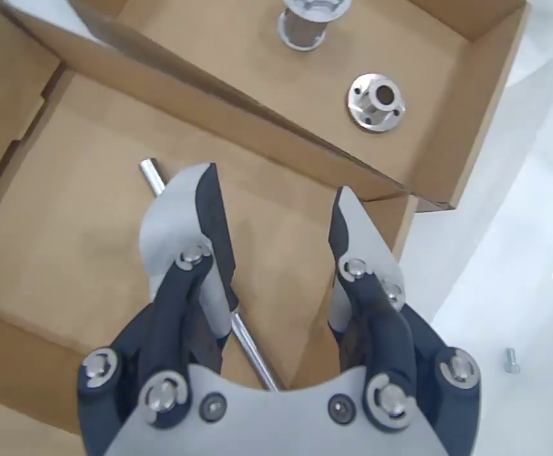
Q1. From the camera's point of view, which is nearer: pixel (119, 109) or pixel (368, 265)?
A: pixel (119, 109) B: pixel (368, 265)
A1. B: pixel (368, 265)

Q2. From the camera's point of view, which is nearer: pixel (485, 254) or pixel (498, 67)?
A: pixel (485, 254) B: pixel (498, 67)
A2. B: pixel (498, 67)

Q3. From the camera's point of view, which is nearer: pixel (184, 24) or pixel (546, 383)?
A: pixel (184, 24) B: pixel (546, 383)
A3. A: pixel (184, 24)

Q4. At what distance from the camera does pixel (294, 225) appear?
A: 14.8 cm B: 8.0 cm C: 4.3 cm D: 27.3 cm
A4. D: 27.3 cm

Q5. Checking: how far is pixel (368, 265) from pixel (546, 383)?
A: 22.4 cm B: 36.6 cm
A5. B: 36.6 cm

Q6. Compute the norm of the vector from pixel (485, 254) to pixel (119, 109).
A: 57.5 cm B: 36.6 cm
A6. B: 36.6 cm

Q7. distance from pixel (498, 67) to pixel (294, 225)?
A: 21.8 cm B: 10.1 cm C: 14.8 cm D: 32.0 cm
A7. A: 21.8 cm

